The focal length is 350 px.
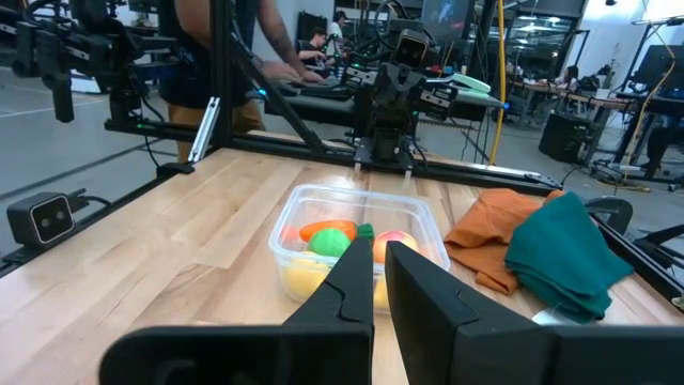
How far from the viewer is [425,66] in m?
0.556

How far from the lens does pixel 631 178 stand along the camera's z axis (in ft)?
12.693

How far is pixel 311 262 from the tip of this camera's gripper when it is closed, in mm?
201

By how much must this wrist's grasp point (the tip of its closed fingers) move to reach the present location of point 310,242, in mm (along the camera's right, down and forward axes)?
(-43, 32, 272)

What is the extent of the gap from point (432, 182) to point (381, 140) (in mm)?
139

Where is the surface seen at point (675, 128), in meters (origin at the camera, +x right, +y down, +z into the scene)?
(3.548, -0.708, 3.632)

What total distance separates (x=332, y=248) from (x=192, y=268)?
0.506 ft

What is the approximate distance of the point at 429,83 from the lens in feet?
1.811

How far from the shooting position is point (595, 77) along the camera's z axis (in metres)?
3.792

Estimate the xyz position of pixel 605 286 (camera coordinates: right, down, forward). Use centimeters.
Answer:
(31.4, 10.6, 40.6)

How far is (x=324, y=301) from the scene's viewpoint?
67mm

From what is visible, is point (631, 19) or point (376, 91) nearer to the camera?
point (376, 91)

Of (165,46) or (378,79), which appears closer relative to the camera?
(378,79)

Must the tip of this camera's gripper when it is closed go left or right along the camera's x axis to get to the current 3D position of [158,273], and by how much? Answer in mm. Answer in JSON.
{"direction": "left", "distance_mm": 201}

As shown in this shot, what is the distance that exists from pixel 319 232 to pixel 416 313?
1.028ft

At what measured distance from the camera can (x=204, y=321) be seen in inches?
12.25

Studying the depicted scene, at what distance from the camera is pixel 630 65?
3772 mm

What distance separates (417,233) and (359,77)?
27.7 centimetres

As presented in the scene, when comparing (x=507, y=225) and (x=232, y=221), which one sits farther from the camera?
(x=507, y=225)

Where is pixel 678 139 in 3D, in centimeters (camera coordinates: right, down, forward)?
(361.8, -60.3, 368.1)

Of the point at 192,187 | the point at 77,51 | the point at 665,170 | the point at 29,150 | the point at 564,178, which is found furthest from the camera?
the point at 665,170

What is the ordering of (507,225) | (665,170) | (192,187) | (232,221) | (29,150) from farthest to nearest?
1. (665,170)
2. (29,150)
3. (192,187)
4. (507,225)
5. (232,221)

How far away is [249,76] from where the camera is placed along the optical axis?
714mm

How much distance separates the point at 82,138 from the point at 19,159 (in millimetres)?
572

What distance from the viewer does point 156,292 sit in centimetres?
33.6

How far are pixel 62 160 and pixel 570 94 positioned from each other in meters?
4.871

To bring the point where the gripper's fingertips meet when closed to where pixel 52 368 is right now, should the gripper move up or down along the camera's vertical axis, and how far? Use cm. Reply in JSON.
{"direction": "down", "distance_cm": 10.8}
